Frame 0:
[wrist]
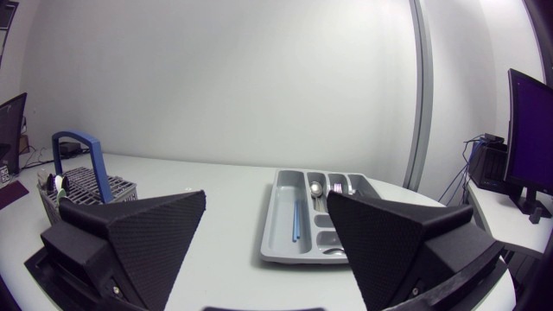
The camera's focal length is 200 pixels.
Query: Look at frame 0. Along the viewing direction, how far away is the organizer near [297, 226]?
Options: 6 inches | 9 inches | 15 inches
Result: 15 inches
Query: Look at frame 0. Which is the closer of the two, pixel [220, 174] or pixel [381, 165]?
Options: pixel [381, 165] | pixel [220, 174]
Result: pixel [220, 174]
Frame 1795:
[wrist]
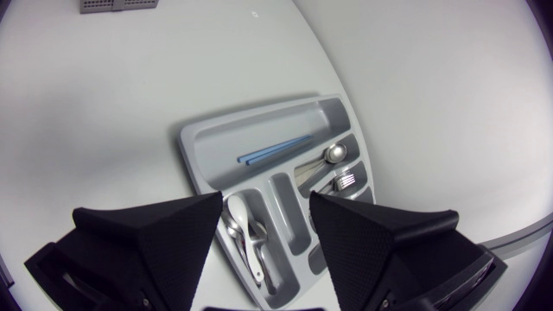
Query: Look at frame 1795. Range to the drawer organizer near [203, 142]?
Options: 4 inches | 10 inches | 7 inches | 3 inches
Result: 10 inches
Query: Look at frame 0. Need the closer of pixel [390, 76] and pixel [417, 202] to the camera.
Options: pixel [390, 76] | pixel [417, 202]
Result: pixel [417, 202]
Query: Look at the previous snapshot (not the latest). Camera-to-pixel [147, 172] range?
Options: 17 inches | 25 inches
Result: 25 inches
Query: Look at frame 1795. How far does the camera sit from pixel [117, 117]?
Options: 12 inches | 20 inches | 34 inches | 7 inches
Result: 7 inches
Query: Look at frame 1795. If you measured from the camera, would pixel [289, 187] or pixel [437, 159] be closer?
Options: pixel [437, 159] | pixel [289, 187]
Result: pixel [289, 187]
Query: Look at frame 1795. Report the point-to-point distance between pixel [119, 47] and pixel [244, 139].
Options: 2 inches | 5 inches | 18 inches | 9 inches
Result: 9 inches
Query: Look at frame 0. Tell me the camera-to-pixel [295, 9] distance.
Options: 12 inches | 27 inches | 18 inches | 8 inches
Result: 27 inches
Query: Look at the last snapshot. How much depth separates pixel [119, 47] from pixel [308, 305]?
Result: 4 inches
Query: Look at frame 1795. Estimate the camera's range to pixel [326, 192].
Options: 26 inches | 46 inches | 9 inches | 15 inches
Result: 15 inches
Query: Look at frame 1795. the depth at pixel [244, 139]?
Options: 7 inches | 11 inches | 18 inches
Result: 11 inches
